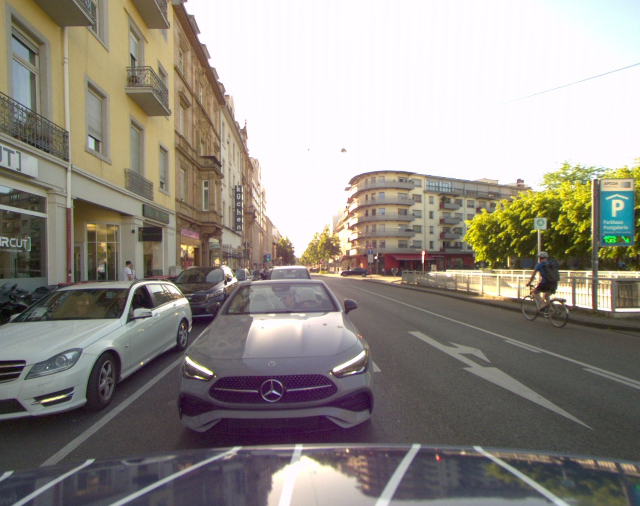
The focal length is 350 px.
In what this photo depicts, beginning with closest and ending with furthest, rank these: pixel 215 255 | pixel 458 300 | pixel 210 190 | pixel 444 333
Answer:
pixel 444 333 → pixel 458 300 → pixel 210 190 → pixel 215 255

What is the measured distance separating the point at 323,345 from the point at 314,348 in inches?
5.5

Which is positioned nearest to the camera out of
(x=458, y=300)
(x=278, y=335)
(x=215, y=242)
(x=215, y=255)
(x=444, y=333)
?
(x=278, y=335)

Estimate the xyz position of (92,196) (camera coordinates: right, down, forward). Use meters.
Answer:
(-7.49, -1.83, 11.04)

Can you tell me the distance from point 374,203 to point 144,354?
5891 cm

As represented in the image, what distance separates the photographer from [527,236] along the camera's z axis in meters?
29.3

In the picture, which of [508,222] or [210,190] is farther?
[508,222]

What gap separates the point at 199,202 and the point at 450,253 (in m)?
56.2

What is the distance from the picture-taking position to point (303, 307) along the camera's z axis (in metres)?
5.33

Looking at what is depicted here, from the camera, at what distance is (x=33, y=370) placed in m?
3.20

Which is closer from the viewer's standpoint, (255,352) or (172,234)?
(255,352)

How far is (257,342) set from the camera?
345 centimetres

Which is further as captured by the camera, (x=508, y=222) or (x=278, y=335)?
(x=508, y=222)

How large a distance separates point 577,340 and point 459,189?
6713 centimetres

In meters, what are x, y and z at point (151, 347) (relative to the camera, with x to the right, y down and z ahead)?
(-2.58, 1.45, 5.08)

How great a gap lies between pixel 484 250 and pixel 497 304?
2036 cm

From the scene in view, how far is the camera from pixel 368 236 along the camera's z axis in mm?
63578

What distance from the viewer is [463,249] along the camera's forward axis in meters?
70.4

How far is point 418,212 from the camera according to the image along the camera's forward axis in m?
65.6

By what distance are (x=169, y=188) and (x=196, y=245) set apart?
16.4ft

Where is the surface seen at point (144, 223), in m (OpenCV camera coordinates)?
(-7.97, -1.28, 15.34)

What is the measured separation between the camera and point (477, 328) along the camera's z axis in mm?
9248

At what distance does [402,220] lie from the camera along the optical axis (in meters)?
63.2
